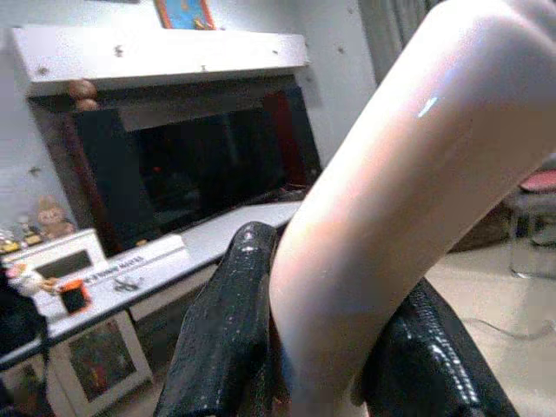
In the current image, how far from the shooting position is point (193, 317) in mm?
60

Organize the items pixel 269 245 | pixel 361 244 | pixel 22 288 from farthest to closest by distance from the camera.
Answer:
pixel 22 288, pixel 269 245, pixel 361 244

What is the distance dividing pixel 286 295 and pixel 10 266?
108.8 cm

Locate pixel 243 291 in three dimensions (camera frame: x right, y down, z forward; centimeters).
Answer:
(-0.6, 1.5, 6.2)

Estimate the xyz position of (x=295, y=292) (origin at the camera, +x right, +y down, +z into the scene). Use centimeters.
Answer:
(0.3, 1.5, 6.2)

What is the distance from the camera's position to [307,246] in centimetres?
6.1

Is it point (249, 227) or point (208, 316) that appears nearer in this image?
point (208, 316)

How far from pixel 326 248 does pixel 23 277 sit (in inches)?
41.50

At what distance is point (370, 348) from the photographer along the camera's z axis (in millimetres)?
64

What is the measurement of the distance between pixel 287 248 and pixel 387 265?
18 millimetres

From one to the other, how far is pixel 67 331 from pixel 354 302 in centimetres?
101.9

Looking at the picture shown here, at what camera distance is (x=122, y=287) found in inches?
41.89

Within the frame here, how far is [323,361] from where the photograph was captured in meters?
0.062

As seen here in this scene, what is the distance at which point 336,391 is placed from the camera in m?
0.065

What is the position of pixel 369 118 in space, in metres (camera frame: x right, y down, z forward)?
(0.015, -0.015, 0.060)

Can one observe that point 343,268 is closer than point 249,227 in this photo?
Yes

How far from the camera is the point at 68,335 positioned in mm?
863

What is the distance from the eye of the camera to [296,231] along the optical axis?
0.065 m

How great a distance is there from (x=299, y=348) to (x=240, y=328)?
0.013 m

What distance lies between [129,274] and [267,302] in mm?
1244

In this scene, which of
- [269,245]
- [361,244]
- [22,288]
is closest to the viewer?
[361,244]

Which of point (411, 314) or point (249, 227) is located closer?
point (411, 314)

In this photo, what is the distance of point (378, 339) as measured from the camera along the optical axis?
0.209 feet
